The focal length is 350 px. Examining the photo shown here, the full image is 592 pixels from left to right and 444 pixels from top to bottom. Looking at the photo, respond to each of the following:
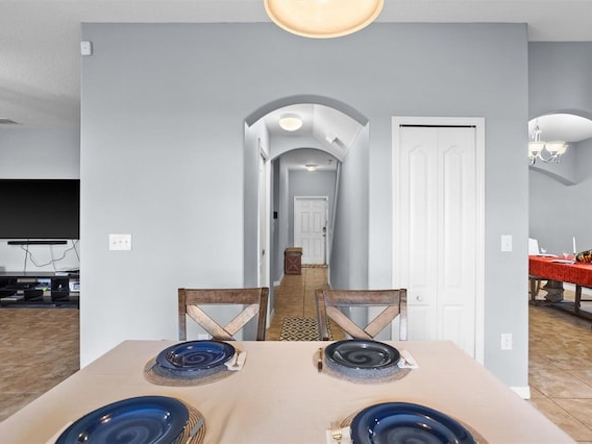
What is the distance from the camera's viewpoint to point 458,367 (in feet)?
3.87

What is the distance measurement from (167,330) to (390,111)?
2.24 m

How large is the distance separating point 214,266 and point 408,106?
1.79 m

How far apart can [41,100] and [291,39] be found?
356 centimetres

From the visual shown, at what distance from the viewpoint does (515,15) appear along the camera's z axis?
2.31 meters

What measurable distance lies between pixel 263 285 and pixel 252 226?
1.07 m

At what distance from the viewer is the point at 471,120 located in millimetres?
2426

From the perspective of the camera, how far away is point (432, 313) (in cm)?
247

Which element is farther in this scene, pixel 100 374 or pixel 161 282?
pixel 161 282

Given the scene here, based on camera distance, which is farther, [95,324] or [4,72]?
[4,72]

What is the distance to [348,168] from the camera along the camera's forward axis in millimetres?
4183

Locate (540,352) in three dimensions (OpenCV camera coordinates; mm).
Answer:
(2395, 1282, 3326)

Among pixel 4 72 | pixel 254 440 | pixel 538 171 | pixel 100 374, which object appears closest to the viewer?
pixel 254 440

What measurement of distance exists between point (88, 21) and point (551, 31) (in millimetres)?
3357

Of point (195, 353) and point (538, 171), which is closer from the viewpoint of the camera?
point (195, 353)

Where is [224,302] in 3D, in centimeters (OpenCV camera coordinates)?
(-35, 39, 170)

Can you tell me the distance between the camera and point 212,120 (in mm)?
2498

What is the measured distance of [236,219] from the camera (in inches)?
98.2

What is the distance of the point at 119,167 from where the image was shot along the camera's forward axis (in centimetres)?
251

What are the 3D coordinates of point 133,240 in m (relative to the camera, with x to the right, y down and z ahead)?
(-1.16, 0.13, 2.51)

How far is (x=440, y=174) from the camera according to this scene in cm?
246

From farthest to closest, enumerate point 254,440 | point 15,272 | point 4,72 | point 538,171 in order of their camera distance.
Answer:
point 538,171, point 15,272, point 4,72, point 254,440

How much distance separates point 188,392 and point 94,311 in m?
1.87
